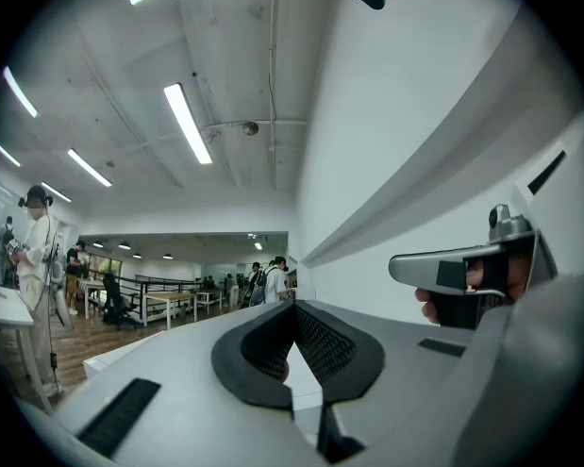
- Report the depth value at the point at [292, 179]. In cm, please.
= 271.0
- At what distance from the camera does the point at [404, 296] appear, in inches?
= 20.2
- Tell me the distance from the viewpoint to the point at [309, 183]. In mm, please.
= 1631
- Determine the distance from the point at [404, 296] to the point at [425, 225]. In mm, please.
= 327
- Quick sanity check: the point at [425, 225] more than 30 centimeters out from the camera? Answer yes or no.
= yes
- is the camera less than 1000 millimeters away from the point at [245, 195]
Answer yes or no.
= no
